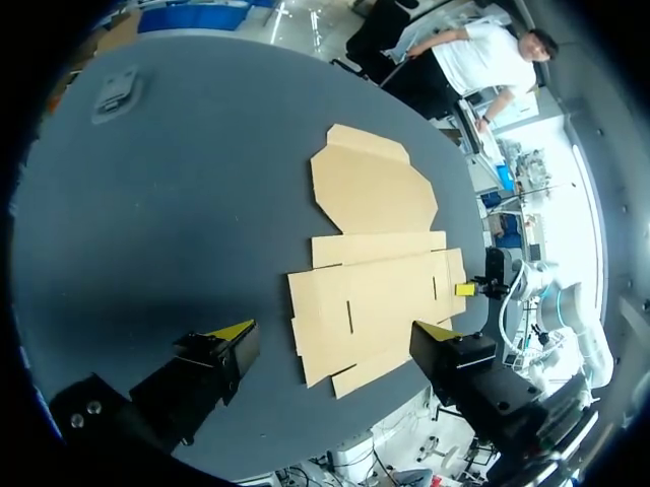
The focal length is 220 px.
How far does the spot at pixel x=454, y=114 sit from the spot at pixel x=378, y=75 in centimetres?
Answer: 60.1
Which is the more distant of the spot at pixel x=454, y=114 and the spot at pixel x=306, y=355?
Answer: spot at pixel x=454, y=114
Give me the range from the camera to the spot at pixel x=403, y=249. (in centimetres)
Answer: 34.6
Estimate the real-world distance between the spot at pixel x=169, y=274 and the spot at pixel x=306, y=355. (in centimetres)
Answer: 17.0
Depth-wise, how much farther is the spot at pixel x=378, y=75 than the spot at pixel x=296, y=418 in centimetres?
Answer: 91.2
